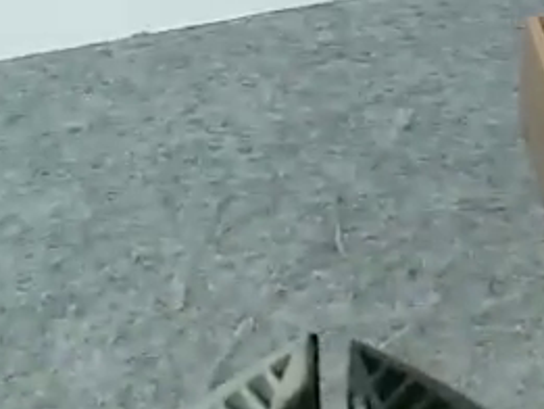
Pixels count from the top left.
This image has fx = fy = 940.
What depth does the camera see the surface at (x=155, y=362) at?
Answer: It's 0.340 m away.
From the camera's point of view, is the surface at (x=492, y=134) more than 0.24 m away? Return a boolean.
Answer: True
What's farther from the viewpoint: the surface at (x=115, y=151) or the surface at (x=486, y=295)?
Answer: Farther: the surface at (x=115, y=151)
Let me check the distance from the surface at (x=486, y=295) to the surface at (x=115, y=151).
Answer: My estimate is 0.189 m.
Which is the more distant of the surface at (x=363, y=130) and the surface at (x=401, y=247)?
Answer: The more distant is the surface at (x=363, y=130).
